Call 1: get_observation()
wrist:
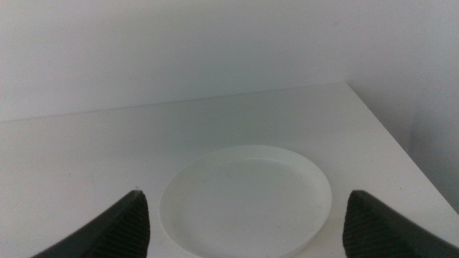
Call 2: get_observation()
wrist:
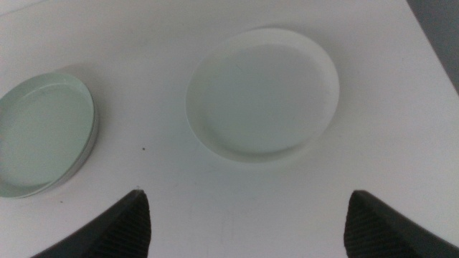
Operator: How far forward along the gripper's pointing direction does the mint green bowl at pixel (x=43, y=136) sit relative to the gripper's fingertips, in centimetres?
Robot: Something like 32.5 centimeters.
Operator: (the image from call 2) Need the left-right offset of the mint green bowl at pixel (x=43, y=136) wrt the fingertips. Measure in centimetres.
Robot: 27.0 centimeters left.
